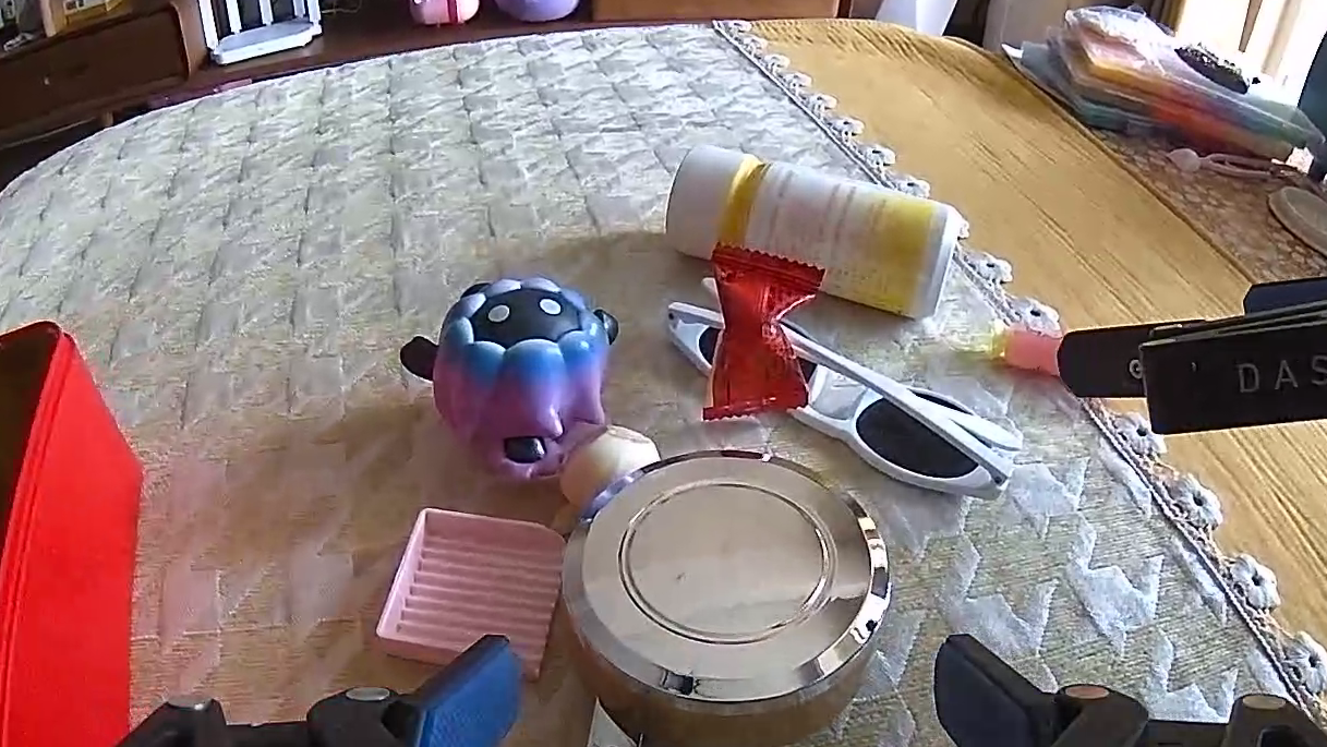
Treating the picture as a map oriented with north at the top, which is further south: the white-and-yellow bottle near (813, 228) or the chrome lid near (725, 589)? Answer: The chrome lid.
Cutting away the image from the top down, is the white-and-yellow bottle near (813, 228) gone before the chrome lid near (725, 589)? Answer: Yes.
